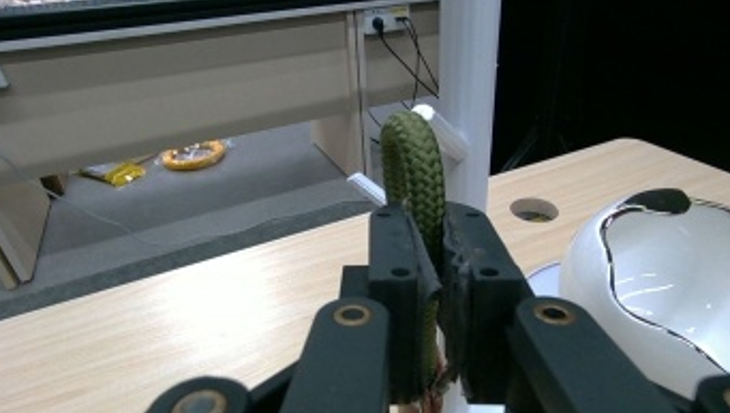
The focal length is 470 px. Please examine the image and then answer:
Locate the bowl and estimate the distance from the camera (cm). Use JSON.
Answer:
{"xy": [698, 287], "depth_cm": 29.8}

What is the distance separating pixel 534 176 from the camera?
0.55m

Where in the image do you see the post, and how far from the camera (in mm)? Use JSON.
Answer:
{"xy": [472, 69], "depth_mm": 157}

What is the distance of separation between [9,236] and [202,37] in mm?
826

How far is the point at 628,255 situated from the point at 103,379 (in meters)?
0.37

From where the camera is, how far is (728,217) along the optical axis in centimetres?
27.8

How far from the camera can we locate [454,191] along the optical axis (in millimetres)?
180

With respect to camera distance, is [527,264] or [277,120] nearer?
[527,264]

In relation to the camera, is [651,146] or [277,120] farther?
[277,120]

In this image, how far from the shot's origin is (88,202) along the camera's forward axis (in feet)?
6.30

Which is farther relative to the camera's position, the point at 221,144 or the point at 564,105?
the point at 221,144

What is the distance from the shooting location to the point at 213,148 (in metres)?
2.24

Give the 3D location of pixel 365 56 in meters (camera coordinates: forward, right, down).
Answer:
(1.629, 0.002, -0.524)

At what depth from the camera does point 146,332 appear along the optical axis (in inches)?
14.28

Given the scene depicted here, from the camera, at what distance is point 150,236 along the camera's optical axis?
1.68 m

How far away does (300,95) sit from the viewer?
5.334 ft

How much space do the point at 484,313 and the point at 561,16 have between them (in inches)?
54.52

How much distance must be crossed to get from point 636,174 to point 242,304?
468 mm

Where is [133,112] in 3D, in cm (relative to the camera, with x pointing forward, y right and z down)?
(140.9, -68.5, -28.0)

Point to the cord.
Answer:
[412, 180]
